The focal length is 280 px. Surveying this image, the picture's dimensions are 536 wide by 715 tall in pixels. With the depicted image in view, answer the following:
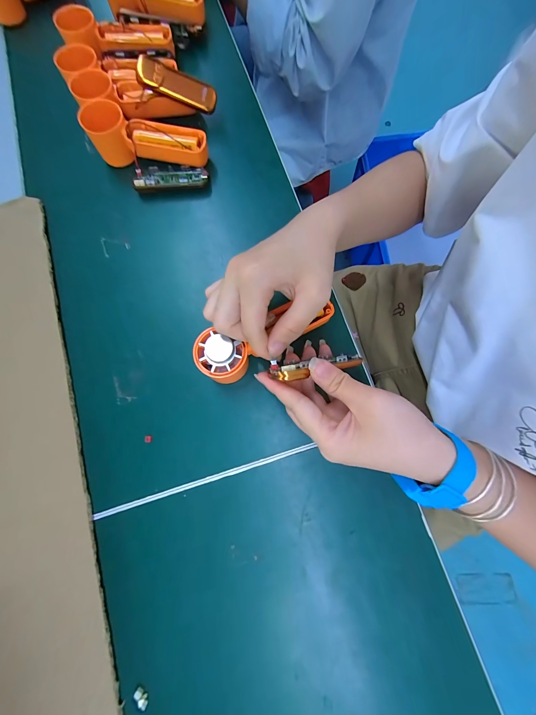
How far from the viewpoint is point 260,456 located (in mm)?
257

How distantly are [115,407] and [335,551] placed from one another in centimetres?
23.4

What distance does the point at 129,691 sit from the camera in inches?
9.12

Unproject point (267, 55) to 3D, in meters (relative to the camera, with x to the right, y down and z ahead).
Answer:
(-0.002, -0.472, 0.402)

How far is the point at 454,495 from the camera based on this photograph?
19.0cm

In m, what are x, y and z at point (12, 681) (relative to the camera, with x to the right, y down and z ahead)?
(-0.198, 0.249, 0.232)

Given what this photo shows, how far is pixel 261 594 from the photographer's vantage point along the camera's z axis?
0.785ft

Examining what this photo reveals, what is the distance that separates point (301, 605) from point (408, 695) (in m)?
0.095

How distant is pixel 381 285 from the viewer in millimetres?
435

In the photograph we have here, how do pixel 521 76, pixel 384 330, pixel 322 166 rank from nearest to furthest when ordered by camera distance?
pixel 521 76, pixel 384 330, pixel 322 166

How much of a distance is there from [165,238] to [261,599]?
0.352 m

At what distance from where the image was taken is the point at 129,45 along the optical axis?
30.8 centimetres

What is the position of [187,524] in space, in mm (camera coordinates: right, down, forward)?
(-70, 143, 251)

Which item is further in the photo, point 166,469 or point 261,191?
point 261,191

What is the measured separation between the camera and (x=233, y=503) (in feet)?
0.827

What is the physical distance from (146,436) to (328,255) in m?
0.224

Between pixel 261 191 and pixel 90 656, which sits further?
pixel 261 191

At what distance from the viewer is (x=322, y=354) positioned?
0.252 meters

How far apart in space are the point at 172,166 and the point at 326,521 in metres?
0.392

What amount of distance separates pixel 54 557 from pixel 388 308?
46.9cm

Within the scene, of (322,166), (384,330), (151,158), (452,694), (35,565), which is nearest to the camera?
(452,694)

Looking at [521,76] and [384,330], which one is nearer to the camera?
[521,76]

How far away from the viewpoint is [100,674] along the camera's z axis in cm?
23.3
